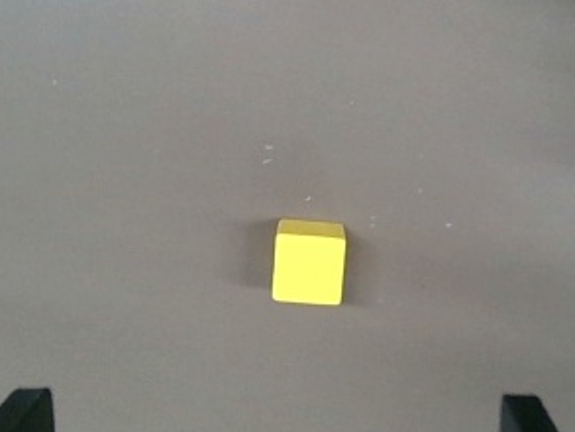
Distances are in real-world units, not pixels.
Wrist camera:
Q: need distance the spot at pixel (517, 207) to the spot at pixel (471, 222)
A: 4 cm.
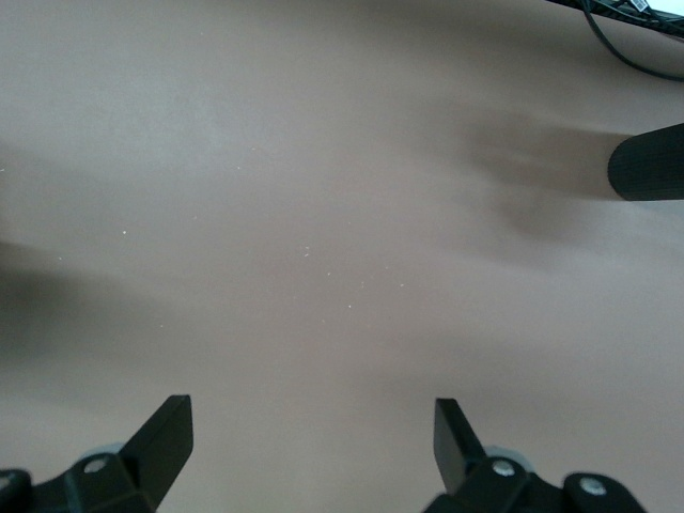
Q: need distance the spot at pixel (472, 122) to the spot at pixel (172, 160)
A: 44 cm.
